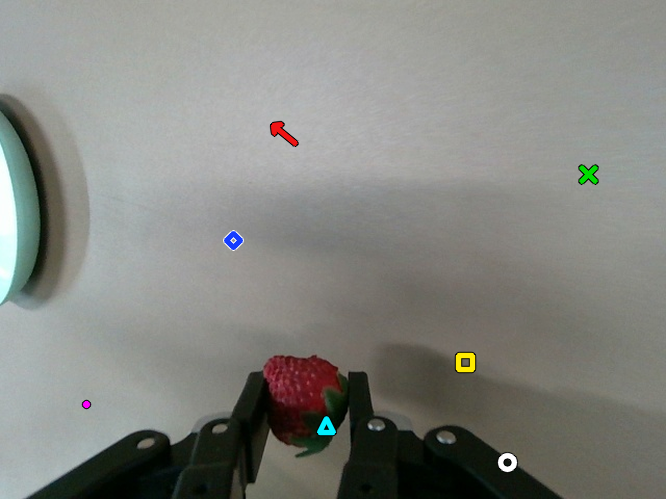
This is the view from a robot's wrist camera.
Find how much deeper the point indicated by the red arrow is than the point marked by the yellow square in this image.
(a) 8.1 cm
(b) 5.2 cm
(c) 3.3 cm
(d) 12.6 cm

(c)

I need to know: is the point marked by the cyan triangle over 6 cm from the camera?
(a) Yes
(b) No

(a)

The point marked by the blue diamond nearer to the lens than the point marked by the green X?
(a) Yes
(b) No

(b)

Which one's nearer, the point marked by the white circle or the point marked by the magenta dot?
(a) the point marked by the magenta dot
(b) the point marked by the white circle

(b)

